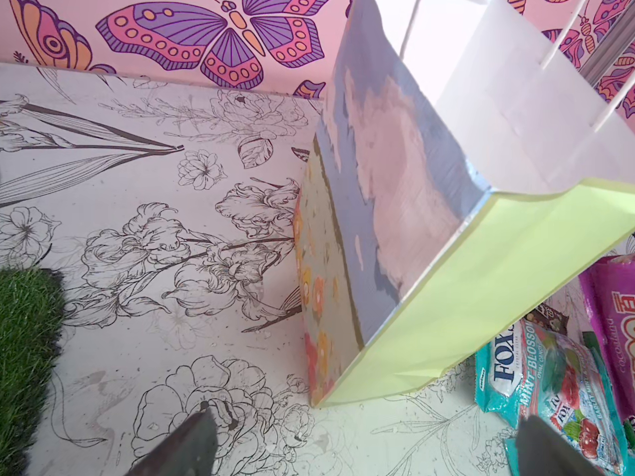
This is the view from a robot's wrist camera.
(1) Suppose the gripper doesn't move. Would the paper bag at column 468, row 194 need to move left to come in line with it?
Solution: yes
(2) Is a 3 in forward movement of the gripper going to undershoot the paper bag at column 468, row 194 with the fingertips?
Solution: no
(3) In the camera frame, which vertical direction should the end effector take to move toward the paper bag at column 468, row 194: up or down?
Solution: up
